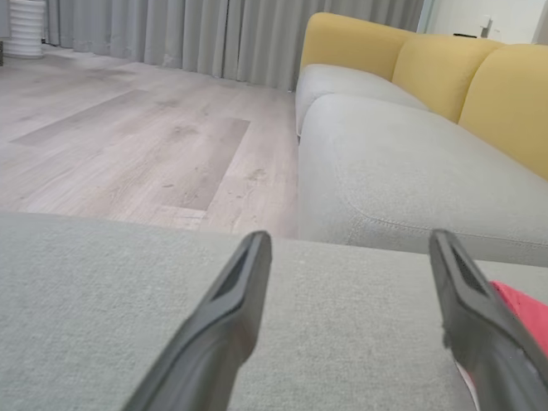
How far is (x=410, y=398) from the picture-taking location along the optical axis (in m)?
0.22

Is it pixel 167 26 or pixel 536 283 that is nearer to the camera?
pixel 536 283

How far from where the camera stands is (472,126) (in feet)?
4.61

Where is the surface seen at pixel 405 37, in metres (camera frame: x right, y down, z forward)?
(0.854, -1.102, 2.545)

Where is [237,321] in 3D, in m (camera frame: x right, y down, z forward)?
(-0.007, 0.022, 0.079)

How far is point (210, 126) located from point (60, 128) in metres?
0.66

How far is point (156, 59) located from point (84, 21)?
57.8 centimetres

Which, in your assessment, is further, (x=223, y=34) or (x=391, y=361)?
(x=223, y=34)

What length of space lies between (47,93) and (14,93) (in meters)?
0.14

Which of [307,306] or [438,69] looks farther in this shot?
[438,69]

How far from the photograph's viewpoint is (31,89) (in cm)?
219.9

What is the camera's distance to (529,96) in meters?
1.09

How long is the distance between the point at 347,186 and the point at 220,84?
2758 mm

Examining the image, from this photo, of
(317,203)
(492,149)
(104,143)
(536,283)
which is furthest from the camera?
(104,143)

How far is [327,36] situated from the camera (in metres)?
2.65

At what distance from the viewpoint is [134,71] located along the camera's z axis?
3107mm

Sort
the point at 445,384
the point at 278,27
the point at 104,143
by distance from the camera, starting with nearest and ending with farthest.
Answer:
the point at 445,384 < the point at 104,143 < the point at 278,27

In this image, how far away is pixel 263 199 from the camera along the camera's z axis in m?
1.40

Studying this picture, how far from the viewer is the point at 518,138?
110.1 centimetres

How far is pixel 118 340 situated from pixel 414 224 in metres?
0.44

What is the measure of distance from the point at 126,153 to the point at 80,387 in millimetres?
1478

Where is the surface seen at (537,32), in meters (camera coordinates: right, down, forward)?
(1.126, -0.753, 1.570)

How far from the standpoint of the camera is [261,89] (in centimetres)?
333.8
